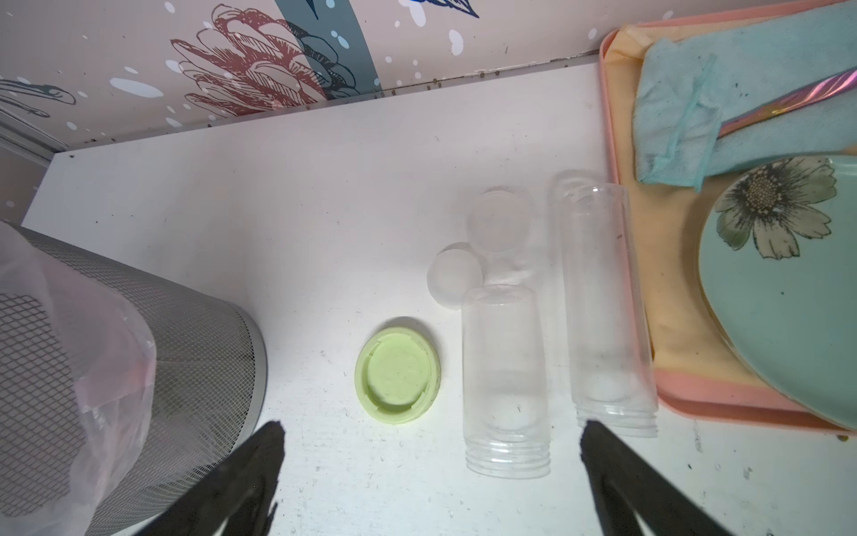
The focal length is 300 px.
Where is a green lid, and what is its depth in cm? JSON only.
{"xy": [398, 372], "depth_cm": 28.4}
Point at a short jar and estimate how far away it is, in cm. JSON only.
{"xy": [505, 372], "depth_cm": 27.0}
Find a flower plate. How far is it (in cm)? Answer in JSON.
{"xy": [779, 288], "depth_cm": 23.6}
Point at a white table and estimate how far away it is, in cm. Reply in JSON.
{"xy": [301, 194], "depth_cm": 38.3}
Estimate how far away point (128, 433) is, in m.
0.17
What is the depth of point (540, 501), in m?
0.24
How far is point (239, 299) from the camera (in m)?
0.35
